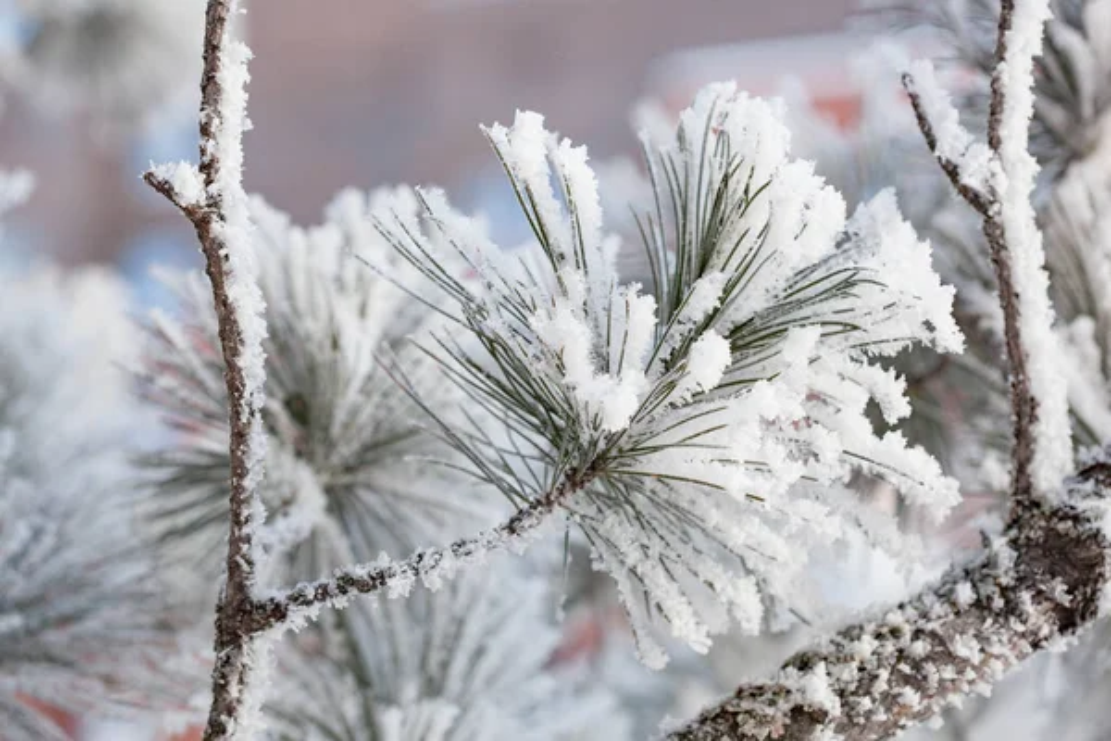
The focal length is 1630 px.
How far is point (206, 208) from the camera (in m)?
0.376
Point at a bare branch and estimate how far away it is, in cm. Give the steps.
Position in the image: (941, 160)
Edge pixels: (902, 76), (984, 215)
Size in the image = √((984 − 902)² + (215 − 76)²) = 161 px
Actual size ≈ 4.1 cm
Distance from the camera = focal length × actual size ÷ size in the image = 1630 × 4.1 ÷ 161 = 41.5 cm
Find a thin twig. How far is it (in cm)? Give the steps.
Position in the image: (415, 562)
Edge pixels: (256, 625), (597, 473)
Size in the image = √((597 − 256)² + (625 − 473)²) = 373 px
Actual size ≈ 9.0 cm
Distance from the camera = focal length × actual size ÷ size in the image = 1630 × 9.0 ÷ 373 = 39.3 cm
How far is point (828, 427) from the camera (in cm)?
40.3
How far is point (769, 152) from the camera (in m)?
0.390
